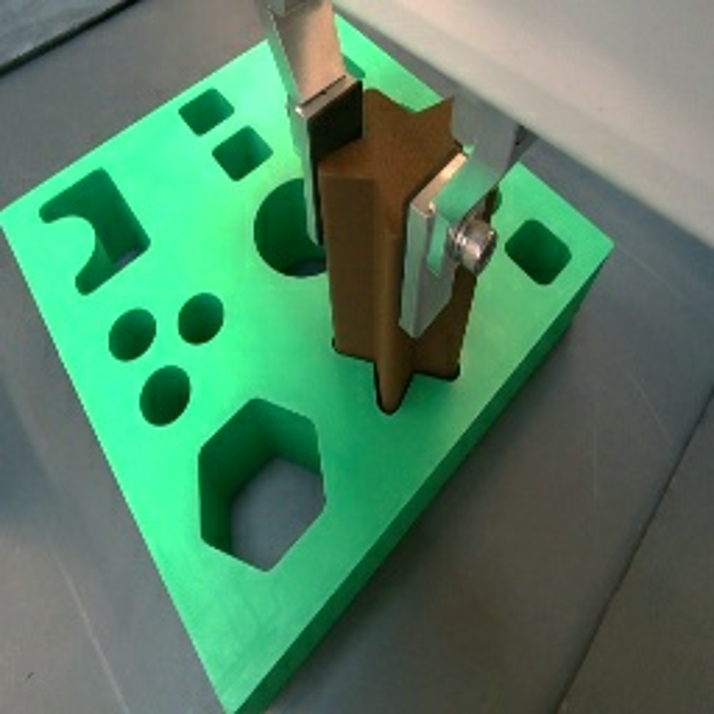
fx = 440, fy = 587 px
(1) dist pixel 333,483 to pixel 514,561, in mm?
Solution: 100
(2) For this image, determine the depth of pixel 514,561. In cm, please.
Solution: 20.5
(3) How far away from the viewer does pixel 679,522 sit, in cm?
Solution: 19.7
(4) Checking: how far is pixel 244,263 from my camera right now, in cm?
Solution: 21.4
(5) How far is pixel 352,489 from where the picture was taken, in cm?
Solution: 16.6
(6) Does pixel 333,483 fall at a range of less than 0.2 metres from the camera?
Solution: Yes
